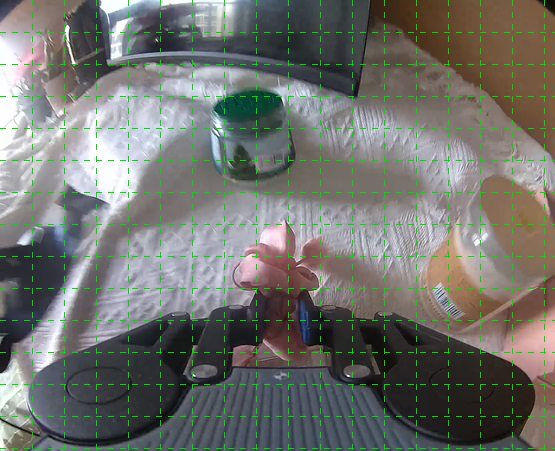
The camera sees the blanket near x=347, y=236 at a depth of twenty-three centimetres.
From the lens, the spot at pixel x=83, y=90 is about sixty-one centimetres away.
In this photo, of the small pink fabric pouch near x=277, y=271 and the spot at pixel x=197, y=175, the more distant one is the spot at pixel x=197, y=175.
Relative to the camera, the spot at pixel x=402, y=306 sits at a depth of nineteen centimetres.
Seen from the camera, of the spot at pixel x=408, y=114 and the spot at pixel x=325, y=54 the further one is the spot at pixel x=408, y=114.
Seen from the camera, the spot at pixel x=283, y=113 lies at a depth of twenty-three centimetres.
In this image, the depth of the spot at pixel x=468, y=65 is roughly nineteen centimetres.
